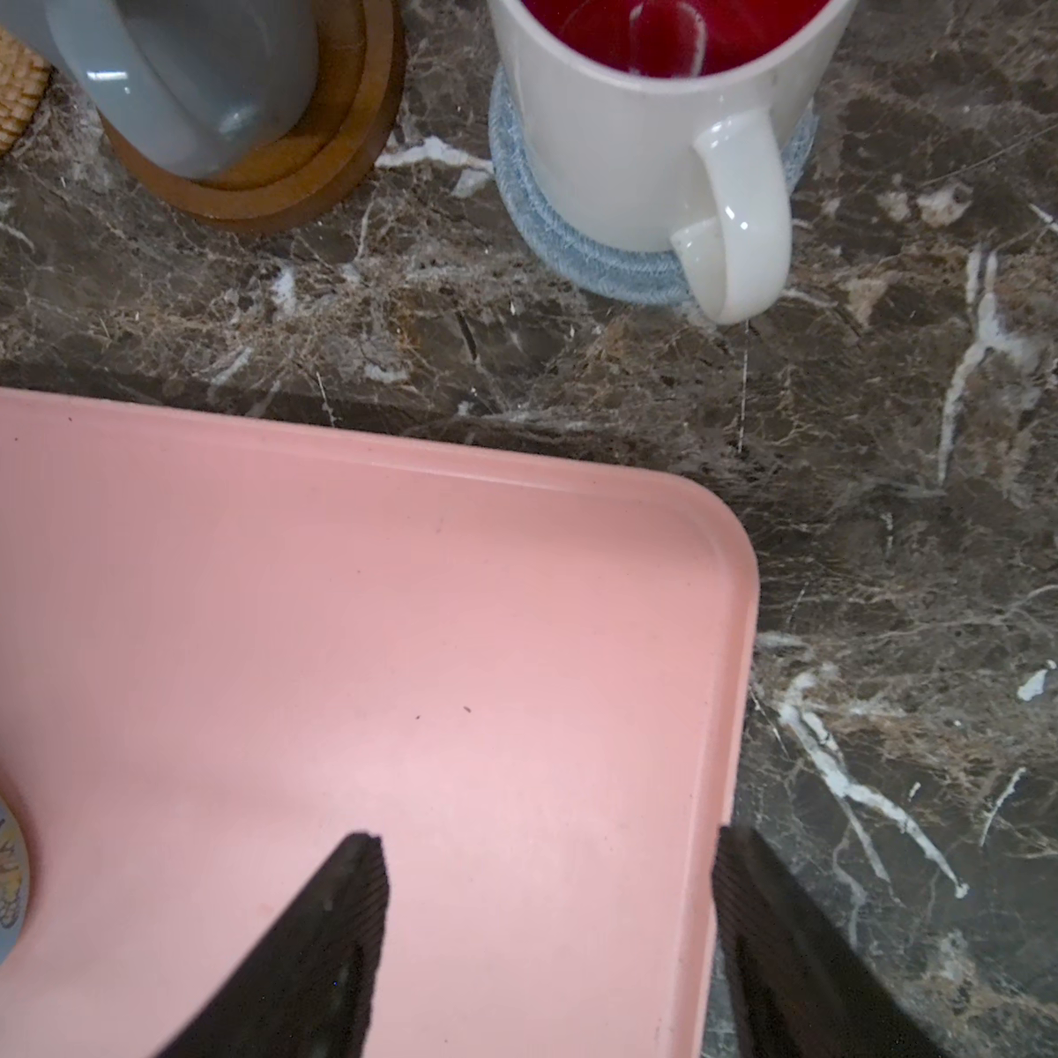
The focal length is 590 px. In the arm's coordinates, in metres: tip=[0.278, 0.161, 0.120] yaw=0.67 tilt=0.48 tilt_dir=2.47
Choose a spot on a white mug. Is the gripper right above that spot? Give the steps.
White mug: at (654, 156)
Where the gripper would land: (583, 685)
Error right in the picture ≈ 0.020 m
Error up in the picture ≈ 0.128 m
Picture right, in the arm's axes = (cos(yaw), sin(yaw)) = (cos(0.67), sin(0.67)) = (0.784, 0.621)
Picture up, in the arm's axes = (-sin(yaw), cos(yaw)) = (-0.621, 0.784)
Move = error right * picture right + error up * picture up = 0.020 * (0.784, 0.621) + 0.128 * (-0.621, 0.784) = (-0.064, 0.113) m
New position = tip + move = (0.278, 0.161) + (-0.064, 0.113) = (0.214, 0.274) m
Distance to move = sqrt((-0.064)^2 + 0.113^2) = 0.130 m
Lined up (within 0.02 m)? 0.130 >= 0.02, so no
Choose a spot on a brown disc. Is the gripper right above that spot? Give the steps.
Brown disc: at (296, 174)
Where the gripper would land: (583, 685)
Error right in the picture ≈ -0.095 m
Error up in the picture ≈ 0.162 m
Picture right, in the arm's axes = (cos(yaw), sin(yaw)) = (cos(0.67), sin(0.67)) = (0.784, 0.621)
Picture up, in the arm's axes = (-sin(yaw), cos(yaw)) = (-0.621, 0.784)
Move = error right * picture right + error up * picture up = -0.095 * (0.784, 0.621) + 0.162 * (-0.621, 0.784) = (-0.175, 0.068) m
New position = tip + move = (0.278, 0.161) + (-0.175, 0.068) = (0.103, 0.229) m
Distance to move = sqrt((-0.175)^2 + 0.068^2) = 0.188 m
Lined up (within 0.02 m)? 0.188 >= 0.02, so no
